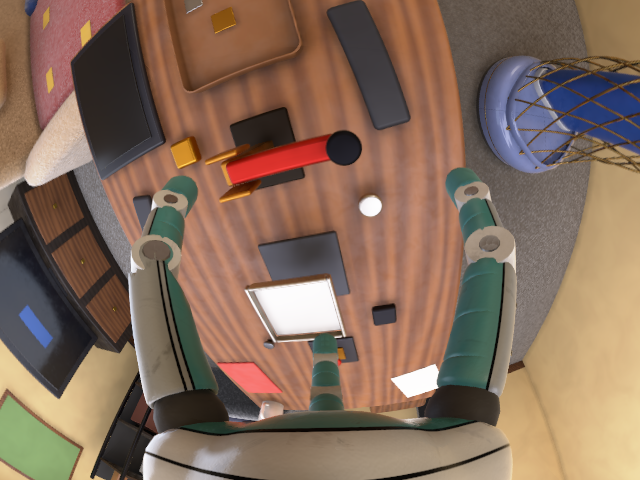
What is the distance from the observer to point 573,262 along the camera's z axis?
3.918ft

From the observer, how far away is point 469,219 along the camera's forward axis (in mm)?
81

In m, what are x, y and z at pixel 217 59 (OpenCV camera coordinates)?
(-0.148, -0.261, 0.269)

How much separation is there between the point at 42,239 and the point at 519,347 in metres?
4.11

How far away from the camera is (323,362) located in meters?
0.15

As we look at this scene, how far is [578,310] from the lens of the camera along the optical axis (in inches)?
43.87

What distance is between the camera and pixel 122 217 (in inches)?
16.41

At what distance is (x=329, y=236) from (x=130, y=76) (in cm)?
44.6

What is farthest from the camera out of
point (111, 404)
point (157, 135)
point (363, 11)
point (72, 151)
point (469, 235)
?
point (111, 404)

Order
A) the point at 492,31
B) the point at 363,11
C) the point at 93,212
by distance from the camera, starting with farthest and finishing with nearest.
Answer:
the point at 93,212, the point at 492,31, the point at 363,11

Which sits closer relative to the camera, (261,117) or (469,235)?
(469,235)

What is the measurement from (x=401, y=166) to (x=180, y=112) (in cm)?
35.5

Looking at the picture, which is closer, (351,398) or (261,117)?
(261,117)

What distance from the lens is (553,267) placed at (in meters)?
1.28

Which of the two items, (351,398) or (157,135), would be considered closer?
(157,135)

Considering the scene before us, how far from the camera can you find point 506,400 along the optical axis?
1645 mm

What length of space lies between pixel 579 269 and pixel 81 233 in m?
3.73

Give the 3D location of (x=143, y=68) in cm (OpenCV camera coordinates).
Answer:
(-28.8, -28.0, 26.0)

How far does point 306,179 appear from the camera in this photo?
362mm

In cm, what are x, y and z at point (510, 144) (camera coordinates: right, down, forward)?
(81.0, -40.6, 77.4)

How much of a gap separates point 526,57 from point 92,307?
289.4 centimetres

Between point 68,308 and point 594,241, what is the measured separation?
12.081 feet

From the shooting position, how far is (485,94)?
76.0cm
